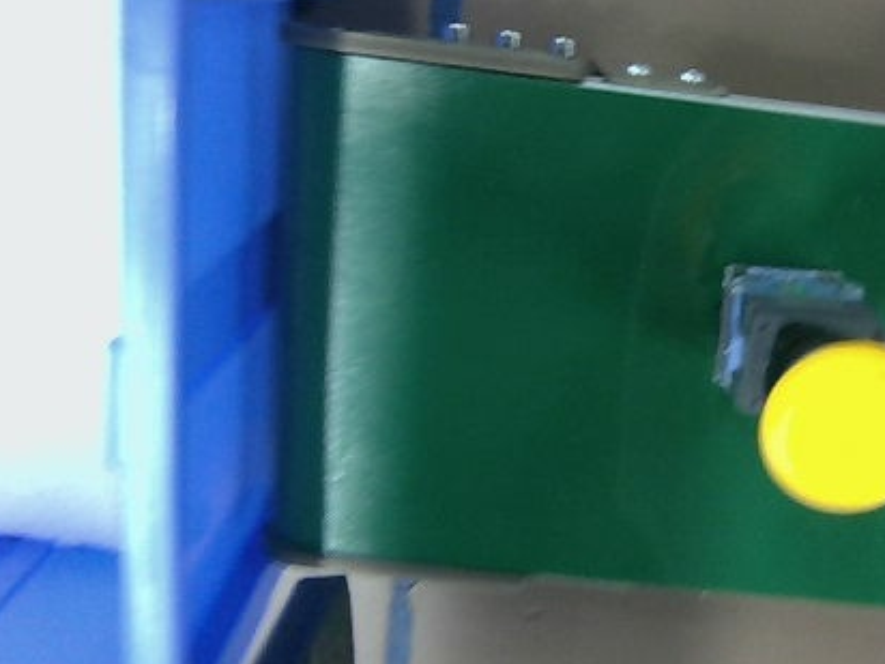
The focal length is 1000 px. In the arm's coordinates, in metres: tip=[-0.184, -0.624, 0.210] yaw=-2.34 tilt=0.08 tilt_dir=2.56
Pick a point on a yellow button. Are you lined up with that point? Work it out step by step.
Yellow button: pixel (853, 415)
Where the gripper would land: (610, 357)
Gap right in the picture ≈ 0.050 m
Gap up in the picture ≈ 0.006 m (as if seen from straight overhead; perspective puts the point's pixel below the landing spot)
Picture right, in the arm's axes = (cos(yaw), sin(yaw)) = (cos(-2.34), sin(-2.34)) = (-0.696, -0.718)
Picture up, in the arm's axes = (-sin(yaw), cos(yaw)) = (0.718, -0.696)
Move = gap right · picture right + gap up · picture up = 0.050 · (-0.696, -0.718) + 0.006 · (0.718, -0.696) = (-0.030, -0.040) m
New position = tip + move = (-0.184, -0.624) + (-0.030, -0.040) = (-0.214, -0.664) m
Length of the move = √((-0.030)² + (-0.040)²) = 0.050 m
Lined up (within 0.02 m)? 0.050 ≥ 0.02, so no
